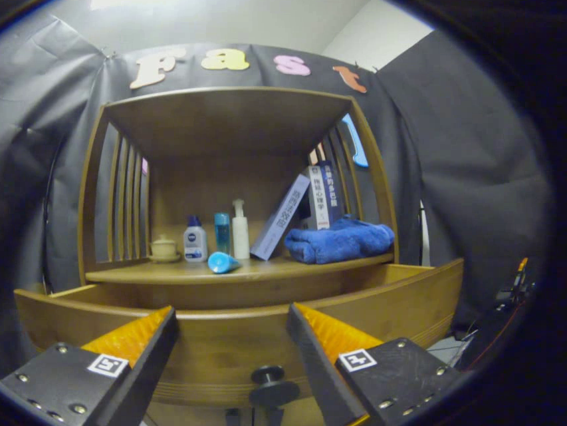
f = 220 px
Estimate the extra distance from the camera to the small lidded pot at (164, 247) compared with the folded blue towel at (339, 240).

5.5 inches

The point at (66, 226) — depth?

16.4 inches

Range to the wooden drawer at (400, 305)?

7.2 inches

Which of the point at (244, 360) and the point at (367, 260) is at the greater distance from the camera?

The point at (367, 260)

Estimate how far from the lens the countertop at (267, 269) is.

12.0 inches

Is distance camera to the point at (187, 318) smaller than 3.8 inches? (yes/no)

No

